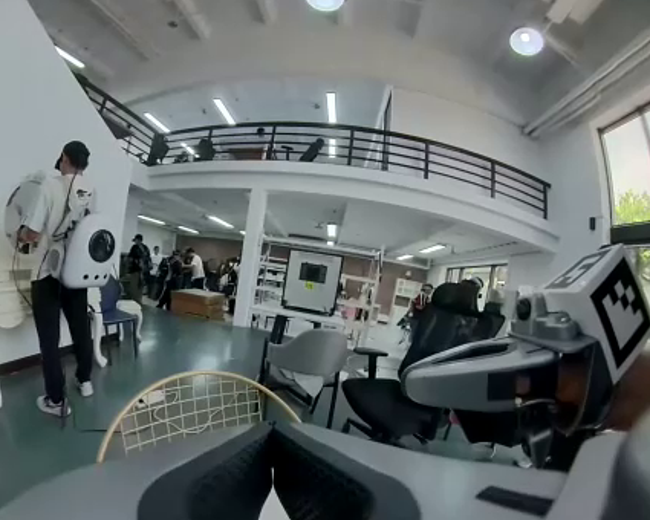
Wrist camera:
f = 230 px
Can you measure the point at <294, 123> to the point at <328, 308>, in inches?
Looks like 127.4 in.
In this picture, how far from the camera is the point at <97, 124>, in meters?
Its depth is about 1.382 m.
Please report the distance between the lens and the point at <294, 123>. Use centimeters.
Roughly 362.3 cm from the viewpoint.
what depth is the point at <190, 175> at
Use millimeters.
Approximately 3469 mm.
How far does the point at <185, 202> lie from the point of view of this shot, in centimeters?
Maybe 451.0 cm.
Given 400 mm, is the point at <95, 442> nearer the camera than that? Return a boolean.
False
